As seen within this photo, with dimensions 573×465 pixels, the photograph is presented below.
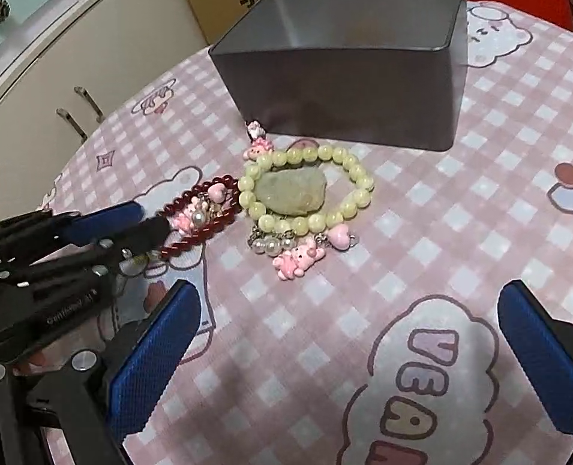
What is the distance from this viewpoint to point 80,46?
65.6cm

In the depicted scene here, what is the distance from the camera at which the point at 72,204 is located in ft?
0.943

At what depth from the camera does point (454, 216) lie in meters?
0.169

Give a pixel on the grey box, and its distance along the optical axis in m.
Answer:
[350,66], 0.167 m

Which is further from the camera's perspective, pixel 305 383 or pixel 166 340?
pixel 305 383

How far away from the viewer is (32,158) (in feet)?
1.988

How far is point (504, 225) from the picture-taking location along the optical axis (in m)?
0.156

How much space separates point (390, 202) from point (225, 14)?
0.970m

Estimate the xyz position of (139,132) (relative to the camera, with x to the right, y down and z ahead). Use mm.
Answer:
(-135, -85, 308)

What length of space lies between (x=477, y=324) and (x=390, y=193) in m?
0.083

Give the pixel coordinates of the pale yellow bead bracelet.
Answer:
(305, 186)

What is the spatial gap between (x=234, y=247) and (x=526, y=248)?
0.151m

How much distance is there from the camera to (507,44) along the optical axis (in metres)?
0.213

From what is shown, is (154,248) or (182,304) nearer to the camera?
(182,304)

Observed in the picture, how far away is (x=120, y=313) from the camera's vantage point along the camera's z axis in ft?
0.685

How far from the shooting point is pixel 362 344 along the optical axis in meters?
0.154

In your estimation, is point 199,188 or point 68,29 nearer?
point 199,188

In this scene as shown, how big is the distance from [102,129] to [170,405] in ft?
0.940

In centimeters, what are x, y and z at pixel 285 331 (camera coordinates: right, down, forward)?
(-0.2, 4.6, 17.0)
